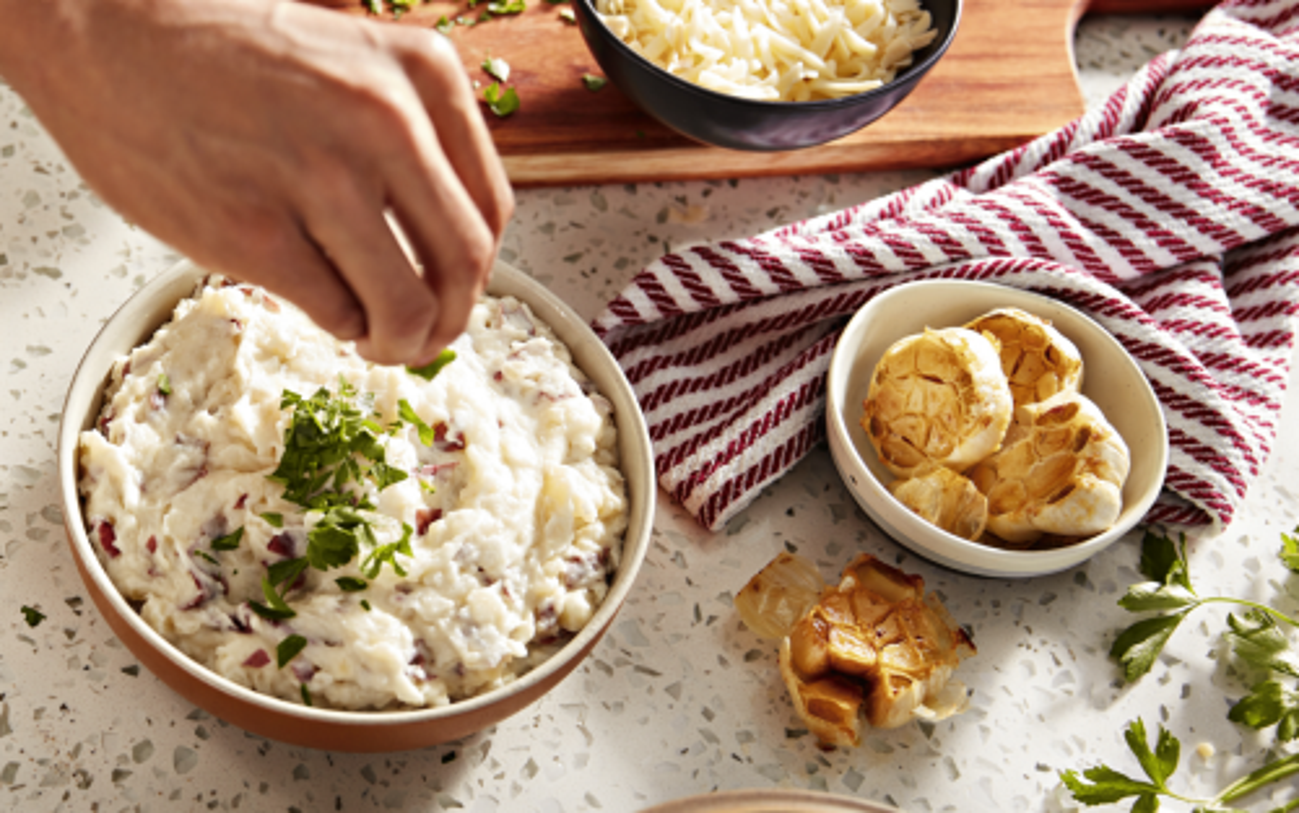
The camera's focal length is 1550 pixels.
larger camera distance the white ceramic bowl at (336,720) or the roasted garlic bulb on counter at (858,645):
The roasted garlic bulb on counter.
the surface at (310,435) z-depth:
50.2 centimeters.
real distance the surface at (432,500) to the roasted garlic bulb on counter at (858,645):
15.9 centimeters.
range to the mashed potatoes:
52.8 centimeters.
camera depth of the surface at (432,500):
52.3 centimeters.
